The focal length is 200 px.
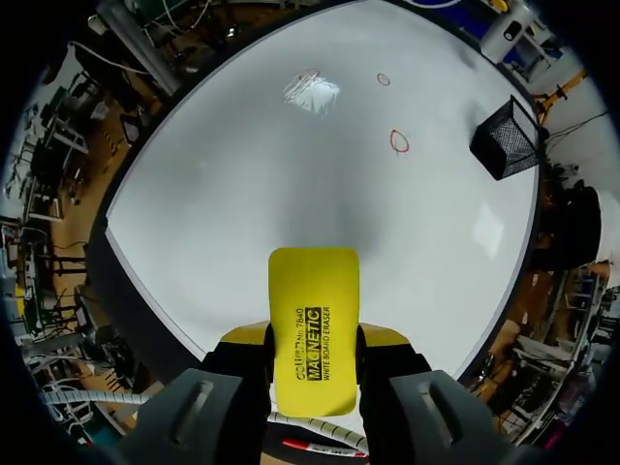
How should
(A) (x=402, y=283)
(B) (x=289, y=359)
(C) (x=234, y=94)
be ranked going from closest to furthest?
(B) (x=289, y=359)
(A) (x=402, y=283)
(C) (x=234, y=94)

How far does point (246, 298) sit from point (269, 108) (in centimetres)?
22.7

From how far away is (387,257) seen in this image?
20.0 centimetres

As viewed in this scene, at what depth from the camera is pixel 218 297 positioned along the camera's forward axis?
0.651ft

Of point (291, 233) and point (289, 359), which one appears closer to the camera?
point (289, 359)

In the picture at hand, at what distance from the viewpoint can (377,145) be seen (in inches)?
8.25

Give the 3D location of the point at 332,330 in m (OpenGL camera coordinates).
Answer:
(0.009, -0.045, -0.091)

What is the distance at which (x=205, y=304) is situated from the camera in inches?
7.79

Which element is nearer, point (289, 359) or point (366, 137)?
point (289, 359)

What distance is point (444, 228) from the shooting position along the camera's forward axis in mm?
202

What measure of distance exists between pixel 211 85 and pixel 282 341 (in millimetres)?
346

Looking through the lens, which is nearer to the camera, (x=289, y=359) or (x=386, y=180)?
(x=289, y=359)

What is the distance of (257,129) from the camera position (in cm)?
21.3

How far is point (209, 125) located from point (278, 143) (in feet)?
0.35

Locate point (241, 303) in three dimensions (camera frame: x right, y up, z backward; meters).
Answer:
(-0.077, -0.070, -0.198)

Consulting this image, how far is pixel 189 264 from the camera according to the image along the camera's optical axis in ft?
0.66

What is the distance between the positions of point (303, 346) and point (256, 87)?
299 mm

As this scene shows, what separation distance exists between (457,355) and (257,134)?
0.38 metres

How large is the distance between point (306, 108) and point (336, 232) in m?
0.16

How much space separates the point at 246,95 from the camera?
0.714 ft

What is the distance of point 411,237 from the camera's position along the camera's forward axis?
7.94 inches

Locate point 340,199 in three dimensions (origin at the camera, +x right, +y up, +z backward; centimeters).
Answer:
(2.6, 3.9, -20.5)

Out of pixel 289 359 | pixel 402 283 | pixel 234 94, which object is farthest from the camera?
pixel 234 94
